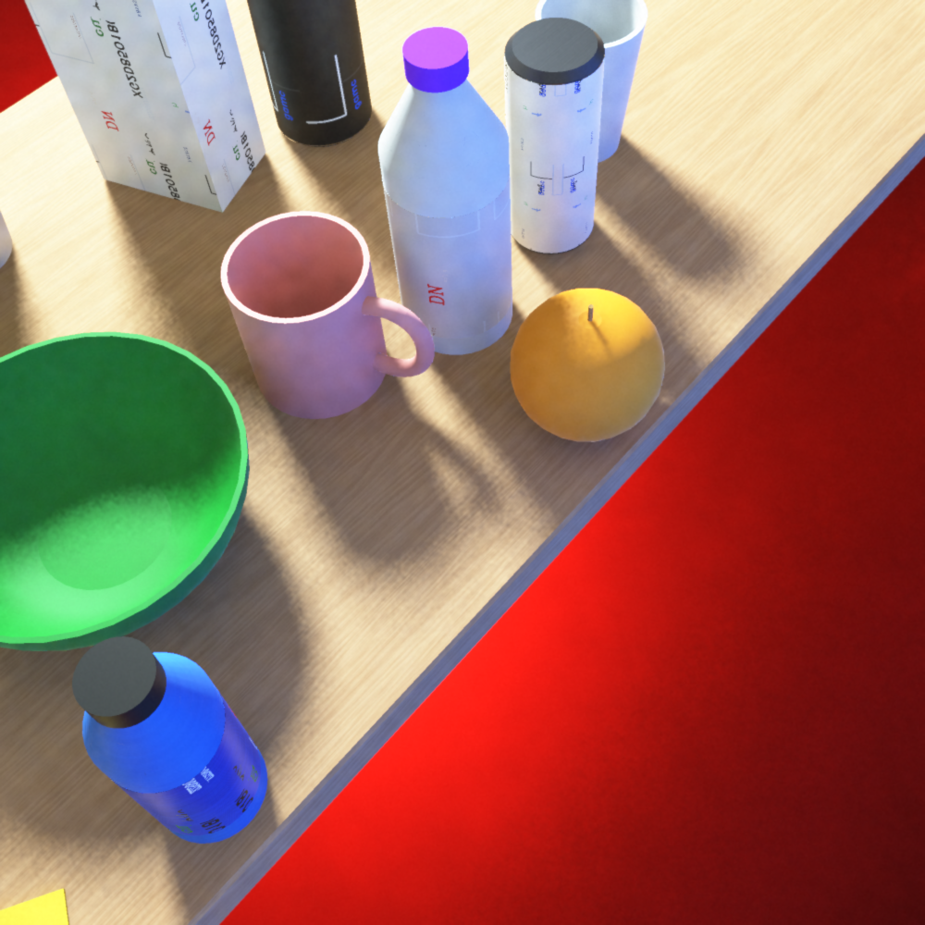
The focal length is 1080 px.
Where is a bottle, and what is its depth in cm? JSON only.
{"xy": [168, 739], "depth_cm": 40.0}
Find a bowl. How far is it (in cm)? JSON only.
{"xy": [110, 485], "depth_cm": 58.8}
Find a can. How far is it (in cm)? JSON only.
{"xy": [553, 131], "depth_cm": 58.1}
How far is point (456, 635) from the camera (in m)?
0.534
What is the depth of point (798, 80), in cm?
74.0
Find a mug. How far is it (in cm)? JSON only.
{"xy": [326, 342], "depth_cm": 55.7}
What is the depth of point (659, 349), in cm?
55.4
